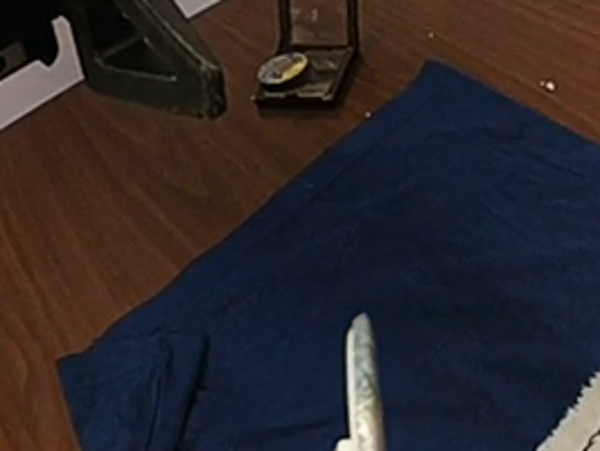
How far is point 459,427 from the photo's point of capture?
1.285 ft

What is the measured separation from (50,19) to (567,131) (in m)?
0.400

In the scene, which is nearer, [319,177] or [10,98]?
[319,177]

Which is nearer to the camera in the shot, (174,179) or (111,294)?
(111,294)

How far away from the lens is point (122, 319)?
506 millimetres

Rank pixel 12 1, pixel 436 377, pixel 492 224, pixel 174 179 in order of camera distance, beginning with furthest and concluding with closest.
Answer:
pixel 174 179 → pixel 492 224 → pixel 436 377 → pixel 12 1

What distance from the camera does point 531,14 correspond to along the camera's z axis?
0.624m

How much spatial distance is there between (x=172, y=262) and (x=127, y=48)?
1.100 ft

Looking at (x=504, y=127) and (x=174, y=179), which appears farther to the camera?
(x=174, y=179)

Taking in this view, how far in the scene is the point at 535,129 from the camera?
0.524 meters

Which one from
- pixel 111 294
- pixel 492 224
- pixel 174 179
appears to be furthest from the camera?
pixel 174 179

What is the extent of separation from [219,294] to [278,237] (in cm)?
5.7

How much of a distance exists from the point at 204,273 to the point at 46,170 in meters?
0.221

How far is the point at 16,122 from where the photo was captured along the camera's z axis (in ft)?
2.351

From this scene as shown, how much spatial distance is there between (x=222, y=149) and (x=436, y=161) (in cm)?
17.4

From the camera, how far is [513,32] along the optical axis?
0.615 meters

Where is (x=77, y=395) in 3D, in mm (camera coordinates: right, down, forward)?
(-141, 109, 465)

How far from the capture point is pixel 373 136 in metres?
0.565

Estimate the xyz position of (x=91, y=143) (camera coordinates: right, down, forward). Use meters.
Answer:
(-0.185, -0.070, 0.658)

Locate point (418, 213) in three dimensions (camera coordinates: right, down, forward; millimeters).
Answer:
(78, -8, 502)

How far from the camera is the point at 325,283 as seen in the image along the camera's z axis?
0.483 m

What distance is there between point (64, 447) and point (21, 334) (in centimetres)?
10.7

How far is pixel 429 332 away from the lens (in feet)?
1.435
